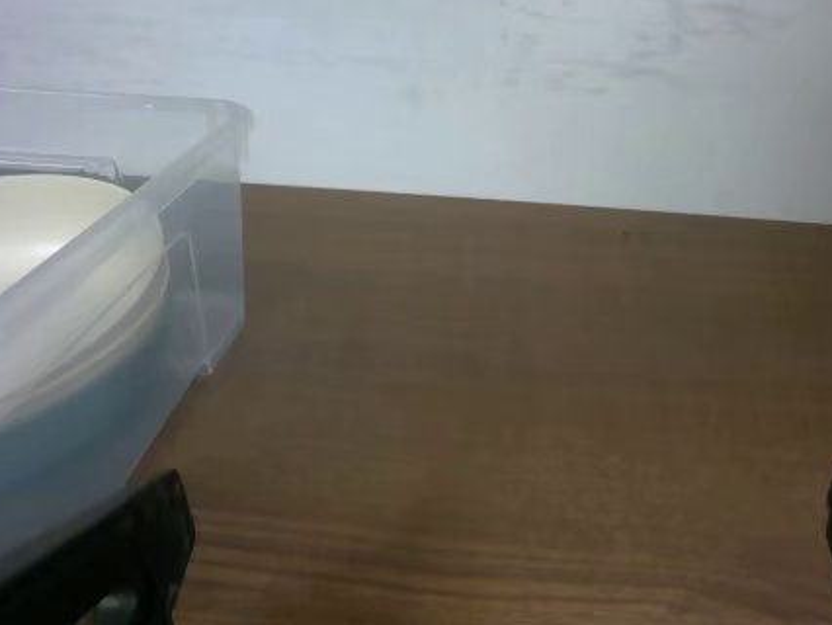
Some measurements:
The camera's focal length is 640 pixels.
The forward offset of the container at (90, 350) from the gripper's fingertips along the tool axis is 144 millimetres.
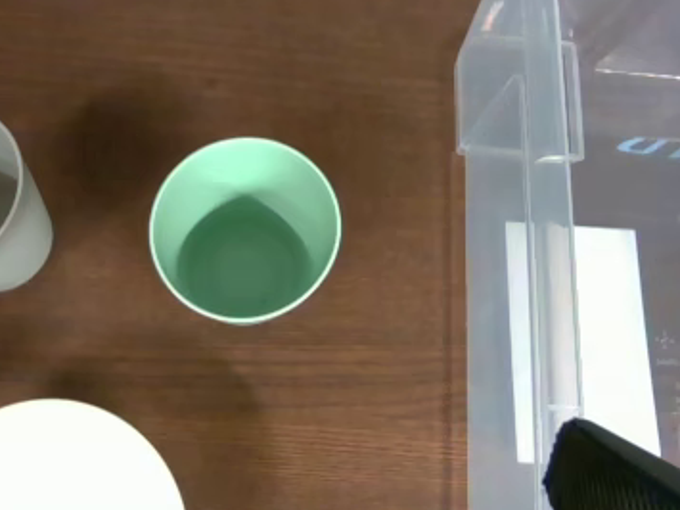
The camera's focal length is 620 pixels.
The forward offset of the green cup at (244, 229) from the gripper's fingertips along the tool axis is 229 millimetres.
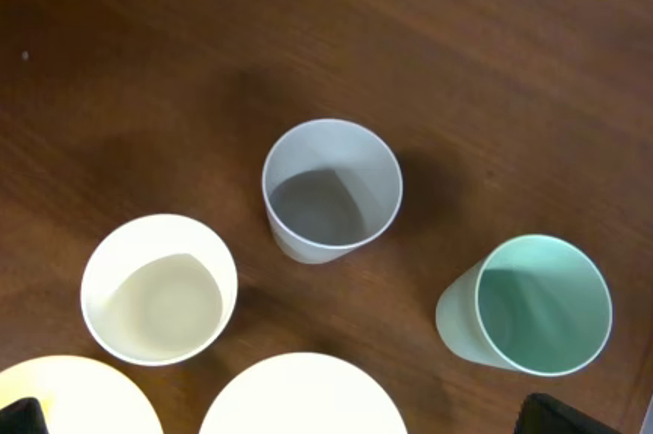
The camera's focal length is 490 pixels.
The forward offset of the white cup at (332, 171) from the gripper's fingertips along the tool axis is 243 millimetres.
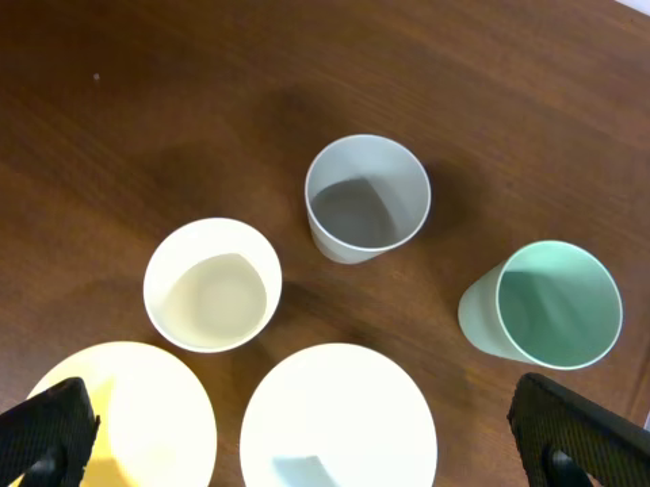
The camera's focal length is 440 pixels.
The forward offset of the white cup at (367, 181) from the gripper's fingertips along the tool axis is 243 millimetres.
